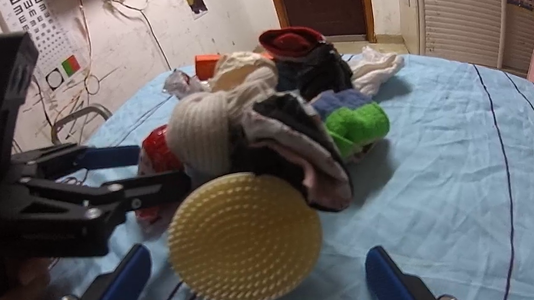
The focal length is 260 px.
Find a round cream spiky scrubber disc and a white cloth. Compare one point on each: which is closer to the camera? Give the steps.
Round cream spiky scrubber disc: pixel (244, 238), depth ≈ 10.8 cm
White cloth: pixel (373, 68), depth ≈ 20.2 cm
Depths: 10.8 < 20.2
Answer: round cream spiky scrubber disc
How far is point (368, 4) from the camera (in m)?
1.762
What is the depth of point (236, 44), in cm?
205.0
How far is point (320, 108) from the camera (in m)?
0.148
